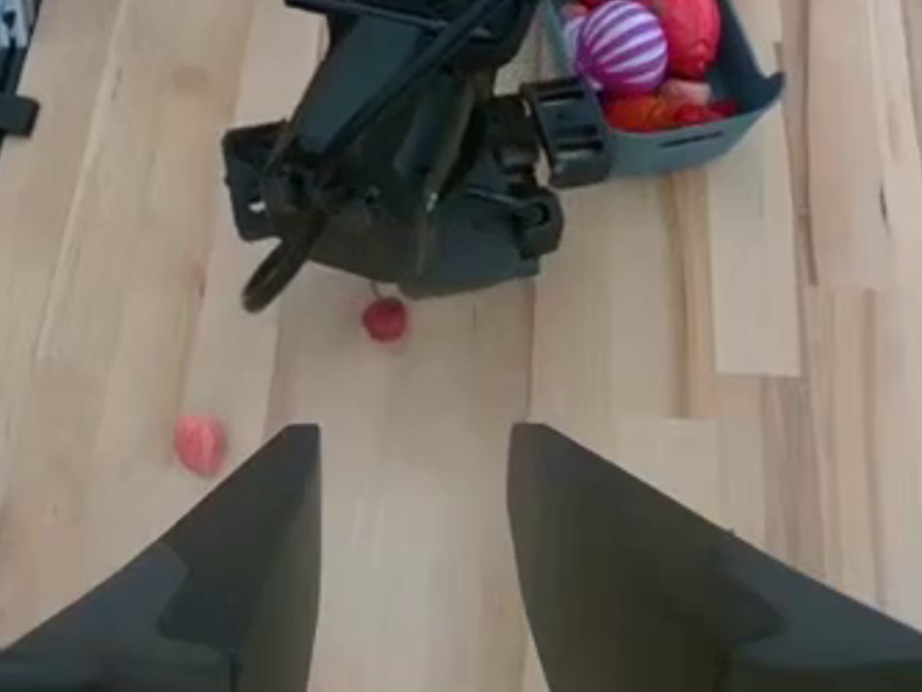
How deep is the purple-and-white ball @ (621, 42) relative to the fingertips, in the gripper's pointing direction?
15.8 in
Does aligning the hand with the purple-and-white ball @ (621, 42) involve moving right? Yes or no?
yes
